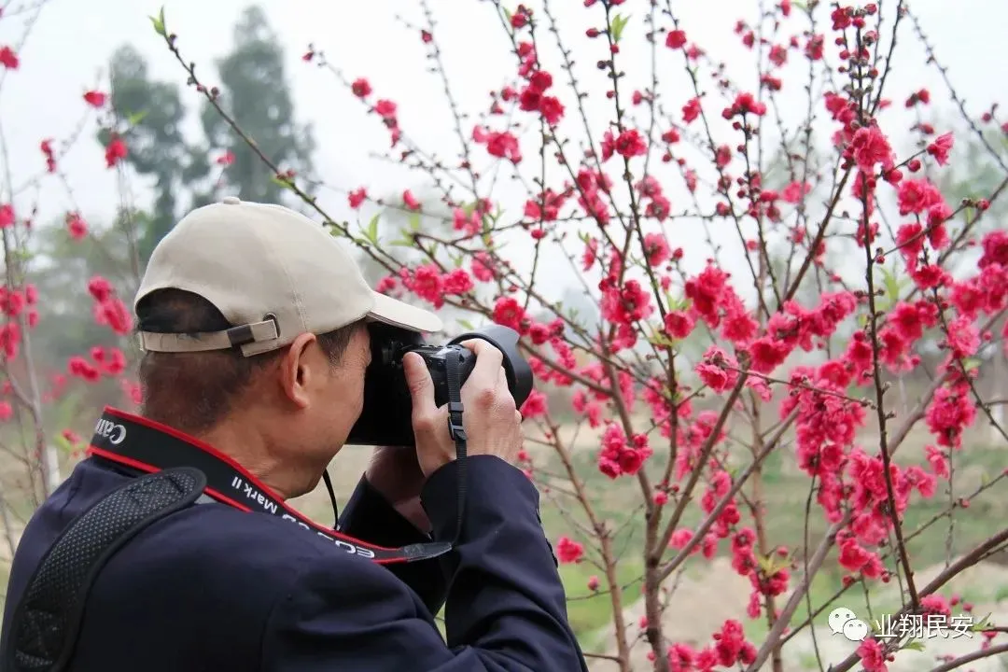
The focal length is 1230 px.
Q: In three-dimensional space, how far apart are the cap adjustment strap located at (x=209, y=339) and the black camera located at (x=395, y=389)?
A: Best guess: 22.3cm.
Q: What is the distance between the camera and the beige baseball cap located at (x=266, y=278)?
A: The depth is 100.7cm.
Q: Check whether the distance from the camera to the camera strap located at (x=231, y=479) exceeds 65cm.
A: yes
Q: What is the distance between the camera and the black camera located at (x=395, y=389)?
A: Looks like 115.6cm.
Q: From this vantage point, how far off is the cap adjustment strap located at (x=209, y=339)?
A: About 98.5cm from the camera.
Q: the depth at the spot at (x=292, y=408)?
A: 103.0cm.
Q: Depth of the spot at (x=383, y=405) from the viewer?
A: It's 116.5cm away.
